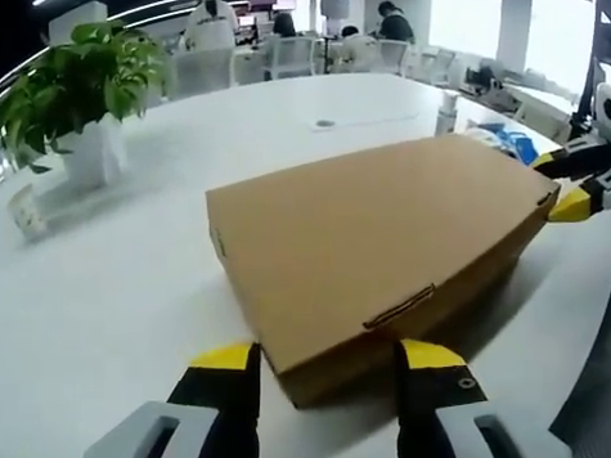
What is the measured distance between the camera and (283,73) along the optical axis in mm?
2462

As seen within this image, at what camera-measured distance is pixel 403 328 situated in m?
0.112

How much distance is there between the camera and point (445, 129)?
0.398m

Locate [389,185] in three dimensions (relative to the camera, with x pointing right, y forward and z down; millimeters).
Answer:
(55, 173, -29)

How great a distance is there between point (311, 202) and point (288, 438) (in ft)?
0.524

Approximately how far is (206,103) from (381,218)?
819mm

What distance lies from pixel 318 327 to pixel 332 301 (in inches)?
0.53

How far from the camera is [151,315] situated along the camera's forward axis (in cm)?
21.9

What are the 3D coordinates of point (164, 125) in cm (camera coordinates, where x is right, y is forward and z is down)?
(-39.2, 63.8, -28.1)

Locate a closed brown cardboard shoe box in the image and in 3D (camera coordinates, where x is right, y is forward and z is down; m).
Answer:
(374, 237), at (0.036, 0.138, 0.004)

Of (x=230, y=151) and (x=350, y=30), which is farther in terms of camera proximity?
(x=350, y=30)

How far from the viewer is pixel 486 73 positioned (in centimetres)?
321.6

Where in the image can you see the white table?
(64, 314)

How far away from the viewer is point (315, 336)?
0.101 metres

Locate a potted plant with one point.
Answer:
(80, 84)

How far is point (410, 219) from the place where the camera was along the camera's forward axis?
5.80 inches

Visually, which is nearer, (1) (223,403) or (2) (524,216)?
(1) (223,403)

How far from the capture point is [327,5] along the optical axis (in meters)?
2.713

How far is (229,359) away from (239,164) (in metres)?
0.375
